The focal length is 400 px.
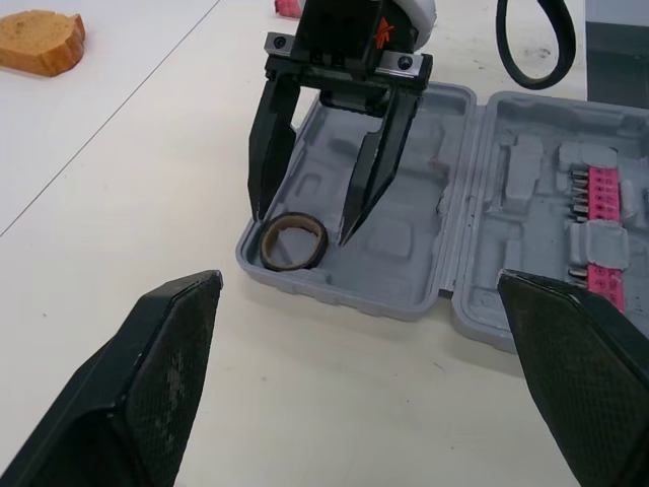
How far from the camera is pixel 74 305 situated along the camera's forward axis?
24.3 centimetres

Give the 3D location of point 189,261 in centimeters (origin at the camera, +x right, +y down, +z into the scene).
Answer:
(-8.8, 1.1, 25.4)

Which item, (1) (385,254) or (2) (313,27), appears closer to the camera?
(2) (313,27)

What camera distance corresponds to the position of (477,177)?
0.827ft

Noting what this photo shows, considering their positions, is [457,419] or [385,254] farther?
[385,254]

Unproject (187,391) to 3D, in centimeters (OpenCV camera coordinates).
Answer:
(-2.7, 2.8, 7.7)

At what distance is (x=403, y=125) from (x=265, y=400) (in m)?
0.149

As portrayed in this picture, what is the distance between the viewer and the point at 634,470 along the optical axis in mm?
60

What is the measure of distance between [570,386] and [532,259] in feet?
0.558

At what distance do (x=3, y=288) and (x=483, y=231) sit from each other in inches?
11.96

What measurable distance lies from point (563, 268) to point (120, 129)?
1.145 feet

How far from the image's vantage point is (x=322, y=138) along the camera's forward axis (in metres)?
0.301

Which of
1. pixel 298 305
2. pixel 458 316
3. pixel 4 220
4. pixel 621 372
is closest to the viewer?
pixel 621 372

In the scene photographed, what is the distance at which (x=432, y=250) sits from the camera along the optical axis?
235mm

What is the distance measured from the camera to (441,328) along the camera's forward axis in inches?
8.60

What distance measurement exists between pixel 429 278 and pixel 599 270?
0.290 feet

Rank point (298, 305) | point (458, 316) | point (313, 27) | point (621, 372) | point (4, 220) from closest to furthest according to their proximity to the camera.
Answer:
point (621, 372) → point (313, 27) → point (458, 316) → point (298, 305) → point (4, 220)

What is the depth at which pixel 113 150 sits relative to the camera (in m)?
0.324

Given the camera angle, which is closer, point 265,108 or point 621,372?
point 621,372

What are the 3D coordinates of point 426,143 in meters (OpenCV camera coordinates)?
(0.072, -0.073, 0.290)

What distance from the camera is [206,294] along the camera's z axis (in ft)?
0.280

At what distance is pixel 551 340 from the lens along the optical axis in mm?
79

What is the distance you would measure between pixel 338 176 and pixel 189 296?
211 mm
